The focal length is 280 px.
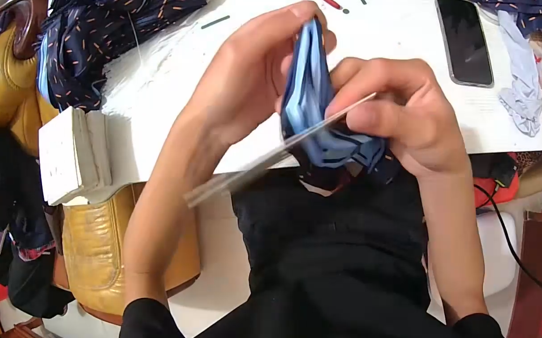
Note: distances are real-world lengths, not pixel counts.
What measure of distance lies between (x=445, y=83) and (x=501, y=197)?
1.448 feet

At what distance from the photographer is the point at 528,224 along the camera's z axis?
842 millimetres

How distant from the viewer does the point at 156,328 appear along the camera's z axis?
0.238 metres

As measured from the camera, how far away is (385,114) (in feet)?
0.493

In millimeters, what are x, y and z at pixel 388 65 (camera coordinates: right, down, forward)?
(72, -66, 153)

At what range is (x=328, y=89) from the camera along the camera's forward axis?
16.3 centimetres

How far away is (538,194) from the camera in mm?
767

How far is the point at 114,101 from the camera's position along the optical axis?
1.384 feet

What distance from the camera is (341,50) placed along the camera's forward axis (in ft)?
1.186

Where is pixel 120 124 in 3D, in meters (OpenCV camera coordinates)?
(-0.263, -0.078, 0.420)

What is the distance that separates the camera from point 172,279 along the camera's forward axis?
116.0cm

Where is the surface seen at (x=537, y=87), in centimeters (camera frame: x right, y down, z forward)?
(42.2, -14.4, 27.0)

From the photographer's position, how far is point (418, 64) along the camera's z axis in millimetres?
160
